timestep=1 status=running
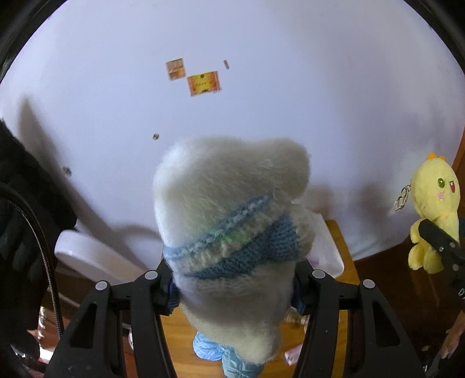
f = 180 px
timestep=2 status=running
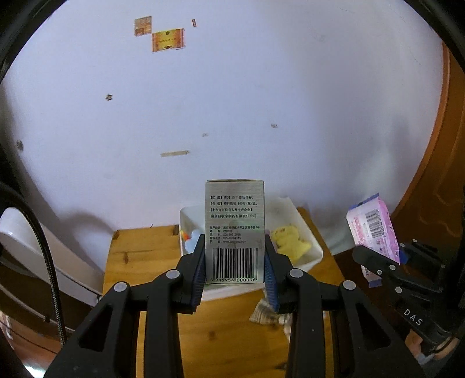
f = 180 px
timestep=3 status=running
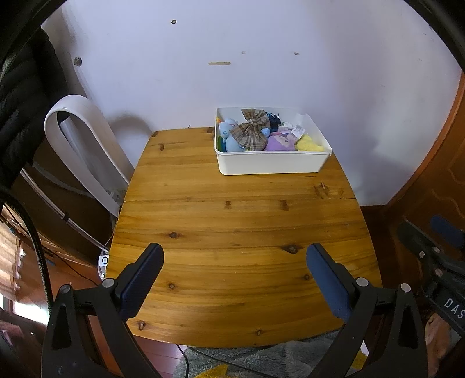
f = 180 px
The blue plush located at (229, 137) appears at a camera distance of forty-six centimetres.
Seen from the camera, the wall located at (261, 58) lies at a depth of forty-one centimetres.
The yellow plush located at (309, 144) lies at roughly forty-five centimetres from the camera.
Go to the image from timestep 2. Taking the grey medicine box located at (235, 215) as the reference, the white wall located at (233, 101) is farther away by twenty-three centimetres.
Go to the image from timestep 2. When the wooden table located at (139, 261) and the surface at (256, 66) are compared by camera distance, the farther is the wooden table located at (139, 261).
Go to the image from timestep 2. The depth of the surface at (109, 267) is thirty-eight centimetres.
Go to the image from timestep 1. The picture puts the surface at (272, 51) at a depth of twenty-five centimetres.
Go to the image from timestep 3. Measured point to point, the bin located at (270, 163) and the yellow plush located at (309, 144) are thirteen centimetres apart.
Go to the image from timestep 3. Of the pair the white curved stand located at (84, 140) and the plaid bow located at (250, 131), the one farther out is the white curved stand.
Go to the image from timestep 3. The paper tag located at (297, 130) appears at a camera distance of forty-four centimetres.
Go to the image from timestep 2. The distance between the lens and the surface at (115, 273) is thirty-eight centimetres.
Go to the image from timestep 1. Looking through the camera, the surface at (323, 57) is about twenty-five centimetres away.
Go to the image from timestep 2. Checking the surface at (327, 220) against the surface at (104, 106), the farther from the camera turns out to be the surface at (327, 220).
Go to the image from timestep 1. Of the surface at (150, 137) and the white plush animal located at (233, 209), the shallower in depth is the white plush animal located at (233, 209).
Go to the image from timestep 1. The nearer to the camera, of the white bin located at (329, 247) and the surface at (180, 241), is the surface at (180, 241).
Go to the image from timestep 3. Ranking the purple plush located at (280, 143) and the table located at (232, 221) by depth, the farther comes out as the purple plush.
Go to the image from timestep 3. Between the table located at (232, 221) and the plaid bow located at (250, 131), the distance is twenty-three centimetres.
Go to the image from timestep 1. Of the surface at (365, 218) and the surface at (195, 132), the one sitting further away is the surface at (365, 218).
